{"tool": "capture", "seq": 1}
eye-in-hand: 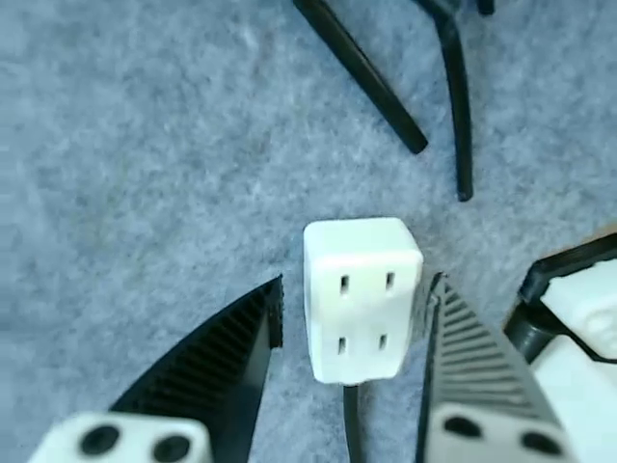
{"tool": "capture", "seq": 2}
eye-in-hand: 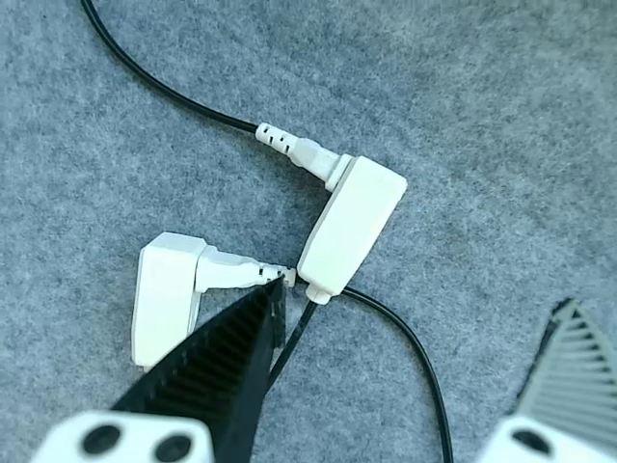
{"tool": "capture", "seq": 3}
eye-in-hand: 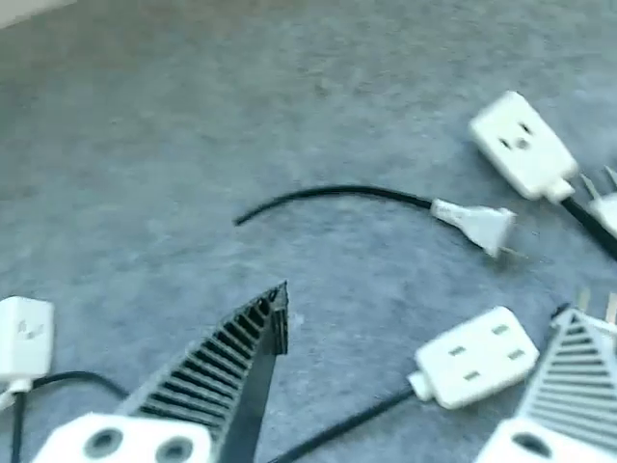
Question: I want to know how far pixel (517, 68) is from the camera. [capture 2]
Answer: 16.0 cm

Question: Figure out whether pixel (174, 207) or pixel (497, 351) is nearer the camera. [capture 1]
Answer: pixel (497, 351)

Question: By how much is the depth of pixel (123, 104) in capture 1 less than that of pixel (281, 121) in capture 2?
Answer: 7.0 cm

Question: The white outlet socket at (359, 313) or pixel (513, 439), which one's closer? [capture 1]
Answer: pixel (513, 439)

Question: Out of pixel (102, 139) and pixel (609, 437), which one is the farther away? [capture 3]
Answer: pixel (102, 139)

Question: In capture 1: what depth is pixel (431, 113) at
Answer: 11.2 cm

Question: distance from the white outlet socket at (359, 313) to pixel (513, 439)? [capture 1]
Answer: 5.2 cm

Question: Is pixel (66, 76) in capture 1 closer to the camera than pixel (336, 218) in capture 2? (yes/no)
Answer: yes

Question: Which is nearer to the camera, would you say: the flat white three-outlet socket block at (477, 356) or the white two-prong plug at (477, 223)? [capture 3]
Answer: the flat white three-outlet socket block

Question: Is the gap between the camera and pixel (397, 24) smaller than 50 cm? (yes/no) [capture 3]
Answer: yes

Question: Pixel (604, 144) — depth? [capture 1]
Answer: 12.3 cm

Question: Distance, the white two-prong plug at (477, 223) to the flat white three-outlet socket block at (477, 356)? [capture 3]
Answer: 7.2 cm

